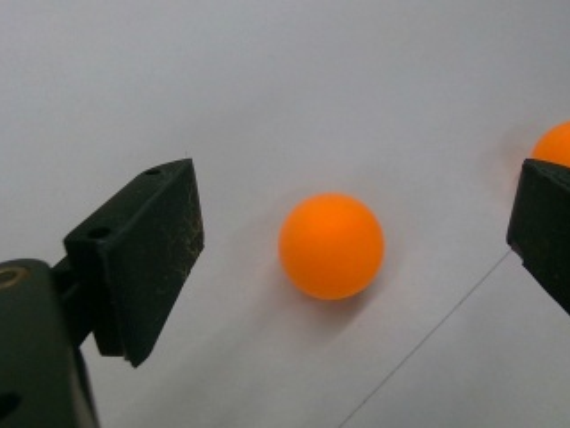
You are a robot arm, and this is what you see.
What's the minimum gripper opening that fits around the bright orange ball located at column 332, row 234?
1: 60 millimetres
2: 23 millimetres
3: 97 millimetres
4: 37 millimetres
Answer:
4
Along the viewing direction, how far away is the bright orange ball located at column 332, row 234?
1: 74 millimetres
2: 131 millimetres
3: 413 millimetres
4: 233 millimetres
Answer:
2
